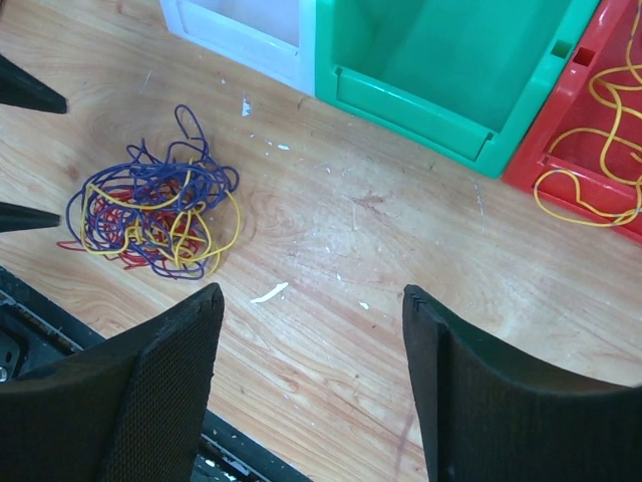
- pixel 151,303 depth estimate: 0.356 meters.
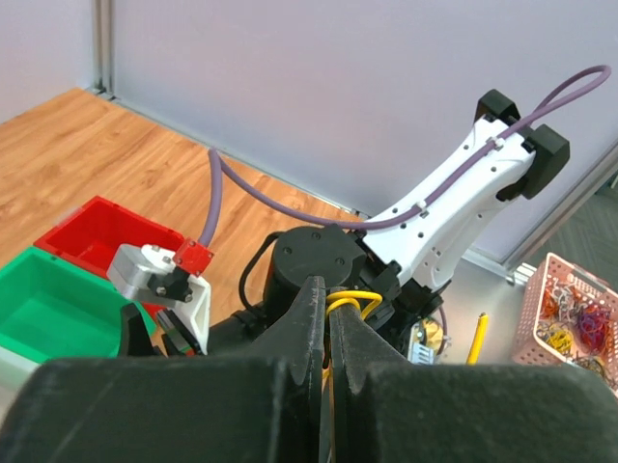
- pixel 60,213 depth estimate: 0.678 meters.
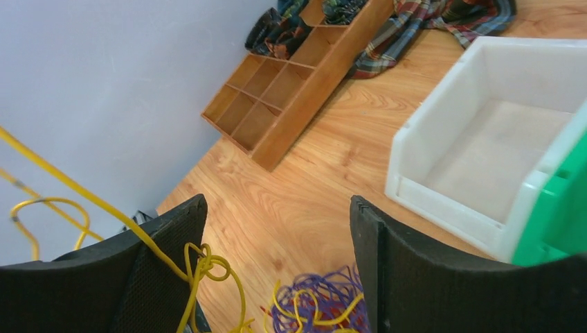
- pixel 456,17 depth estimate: 0.429 meters.
